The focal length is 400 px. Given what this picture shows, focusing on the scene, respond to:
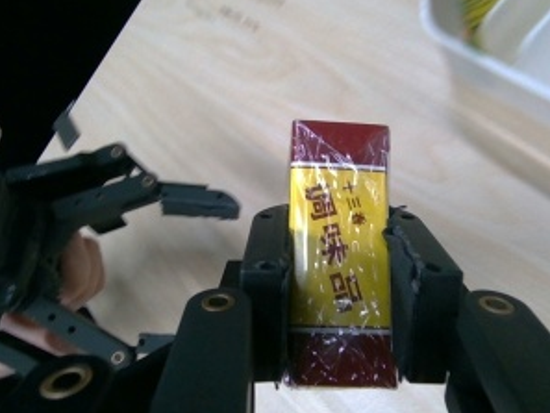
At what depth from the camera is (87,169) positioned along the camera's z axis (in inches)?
8.03

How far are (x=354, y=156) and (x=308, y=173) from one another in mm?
13

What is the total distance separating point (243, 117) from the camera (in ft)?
0.987

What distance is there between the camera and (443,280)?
2.82 inches

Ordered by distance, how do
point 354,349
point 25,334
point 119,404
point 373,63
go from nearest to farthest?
point 119,404 < point 354,349 < point 25,334 < point 373,63

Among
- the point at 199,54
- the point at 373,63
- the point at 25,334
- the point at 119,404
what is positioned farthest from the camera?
the point at 199,54

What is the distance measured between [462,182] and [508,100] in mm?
48

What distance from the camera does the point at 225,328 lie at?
0.064 meters

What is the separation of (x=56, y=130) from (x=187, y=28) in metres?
0.183

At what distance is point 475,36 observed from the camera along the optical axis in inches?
6.59

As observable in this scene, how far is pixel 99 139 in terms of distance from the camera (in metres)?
0.384

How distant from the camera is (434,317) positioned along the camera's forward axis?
7.4 centimetres

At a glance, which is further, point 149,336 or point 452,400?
point 149,336

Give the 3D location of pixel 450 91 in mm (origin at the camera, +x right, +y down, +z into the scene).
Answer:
(101, -66, 225)

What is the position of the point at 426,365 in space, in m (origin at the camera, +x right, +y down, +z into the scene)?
(0.029, 0.031, 0.076)

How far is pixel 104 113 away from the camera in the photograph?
1.275 ft

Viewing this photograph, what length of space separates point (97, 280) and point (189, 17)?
24.1 cm

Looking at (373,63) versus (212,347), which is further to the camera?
(373,63)

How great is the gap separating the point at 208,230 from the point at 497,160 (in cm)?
19.1

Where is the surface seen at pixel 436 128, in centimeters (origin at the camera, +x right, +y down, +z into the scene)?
(9.2, -4.4, 22.5)

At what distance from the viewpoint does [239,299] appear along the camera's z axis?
2.84 inches

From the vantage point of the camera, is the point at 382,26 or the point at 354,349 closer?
the point at 354,349

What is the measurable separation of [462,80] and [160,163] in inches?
9.13
